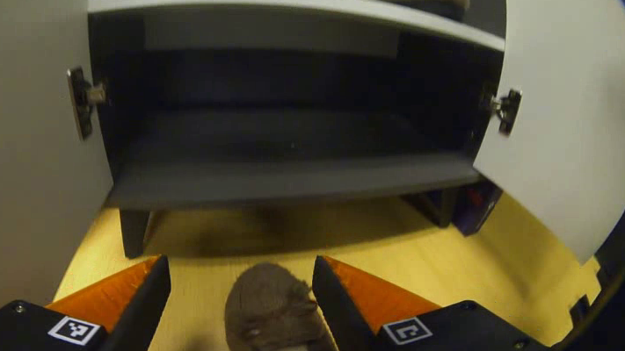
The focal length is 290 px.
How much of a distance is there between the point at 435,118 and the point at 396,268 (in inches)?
10.53

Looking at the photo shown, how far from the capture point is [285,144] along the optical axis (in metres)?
0.35

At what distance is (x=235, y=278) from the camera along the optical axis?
0.941 feet

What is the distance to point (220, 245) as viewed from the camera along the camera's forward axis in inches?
12.74

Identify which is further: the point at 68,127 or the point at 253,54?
the point at 253,54

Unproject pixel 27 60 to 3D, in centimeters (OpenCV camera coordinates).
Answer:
(-14.4, -6.6, 7.6)

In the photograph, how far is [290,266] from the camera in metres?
0.32

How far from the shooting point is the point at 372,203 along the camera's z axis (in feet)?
1.46

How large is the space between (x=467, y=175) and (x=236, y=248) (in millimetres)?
308

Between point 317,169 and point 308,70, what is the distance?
268 millimetres

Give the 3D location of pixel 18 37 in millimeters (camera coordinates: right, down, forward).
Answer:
(-141, -77, 63)

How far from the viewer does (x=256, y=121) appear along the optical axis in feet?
1.32

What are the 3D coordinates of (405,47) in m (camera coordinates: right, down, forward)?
(0.195, -0.265, 0.472)

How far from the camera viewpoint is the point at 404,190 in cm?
29.2

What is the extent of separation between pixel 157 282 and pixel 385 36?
1.824 ft

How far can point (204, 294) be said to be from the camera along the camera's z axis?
26.0 cm

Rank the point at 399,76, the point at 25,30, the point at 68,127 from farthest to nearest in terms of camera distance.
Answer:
1. the point at 399,76
2. the point at 68,127
3. the point at 25,30

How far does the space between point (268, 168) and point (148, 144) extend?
5.99 inches

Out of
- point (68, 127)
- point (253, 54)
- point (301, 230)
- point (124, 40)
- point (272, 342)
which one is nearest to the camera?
point (68, 127)

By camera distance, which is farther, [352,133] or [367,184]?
[352,133]

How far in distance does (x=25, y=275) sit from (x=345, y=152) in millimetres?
338

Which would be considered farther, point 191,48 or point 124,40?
point 191,48

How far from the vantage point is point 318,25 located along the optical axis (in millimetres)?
426
